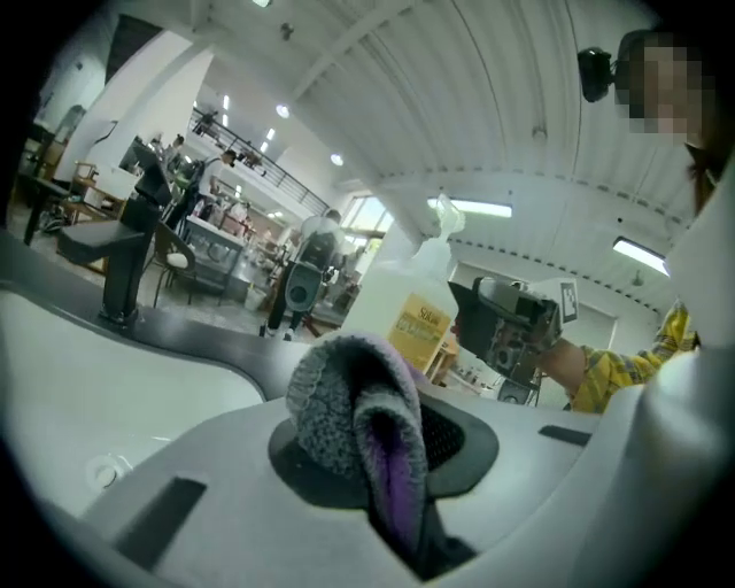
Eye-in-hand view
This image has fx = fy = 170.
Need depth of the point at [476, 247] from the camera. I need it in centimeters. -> about 356.1 cm
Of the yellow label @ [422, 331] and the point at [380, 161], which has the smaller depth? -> the yellow label @ [422, 331]
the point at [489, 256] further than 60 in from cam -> yes
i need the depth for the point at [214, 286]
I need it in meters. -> about 1.711 m
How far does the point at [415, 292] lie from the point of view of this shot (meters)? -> about 0.143 m
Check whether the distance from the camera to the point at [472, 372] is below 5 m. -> yes
